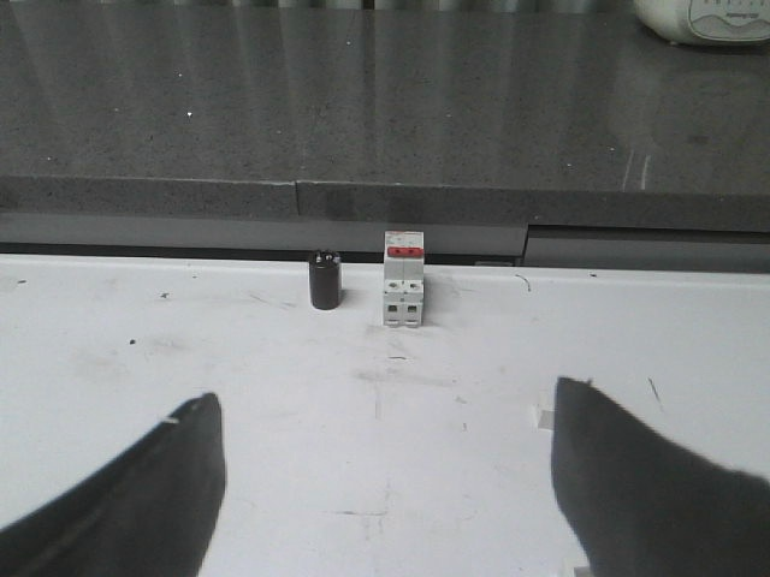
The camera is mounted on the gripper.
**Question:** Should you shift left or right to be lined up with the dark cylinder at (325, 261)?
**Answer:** left

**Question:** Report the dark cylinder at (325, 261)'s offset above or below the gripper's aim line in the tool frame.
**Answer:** 0.105m down

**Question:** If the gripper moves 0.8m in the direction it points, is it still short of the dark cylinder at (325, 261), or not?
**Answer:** No

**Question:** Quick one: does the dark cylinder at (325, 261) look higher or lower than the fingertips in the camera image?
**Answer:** Higher

